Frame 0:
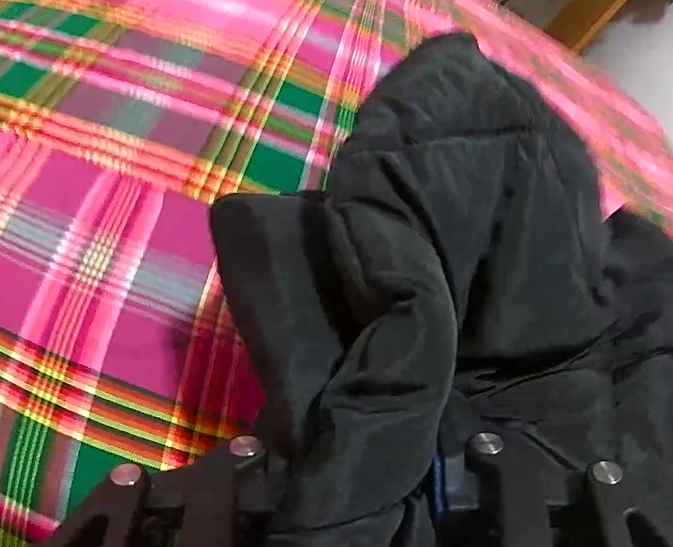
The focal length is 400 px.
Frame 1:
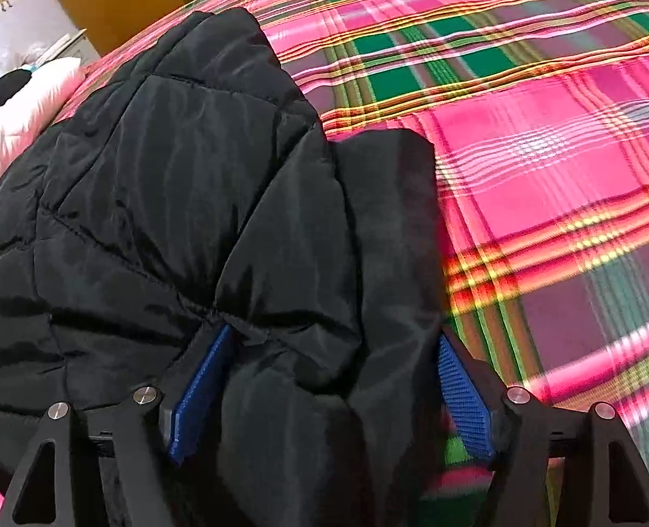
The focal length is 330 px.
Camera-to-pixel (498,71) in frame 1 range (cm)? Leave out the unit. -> 18
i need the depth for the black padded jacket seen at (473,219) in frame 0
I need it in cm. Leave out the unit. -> 12
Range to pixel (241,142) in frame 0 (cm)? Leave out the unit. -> 23
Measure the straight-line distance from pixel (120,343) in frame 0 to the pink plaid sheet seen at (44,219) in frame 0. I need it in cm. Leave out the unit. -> 8
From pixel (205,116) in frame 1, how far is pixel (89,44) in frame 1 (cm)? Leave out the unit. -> 184
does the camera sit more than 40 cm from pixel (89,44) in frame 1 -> Yes.
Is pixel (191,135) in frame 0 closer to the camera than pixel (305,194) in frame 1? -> No.
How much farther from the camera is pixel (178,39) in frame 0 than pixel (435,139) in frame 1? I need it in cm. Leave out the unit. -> 8
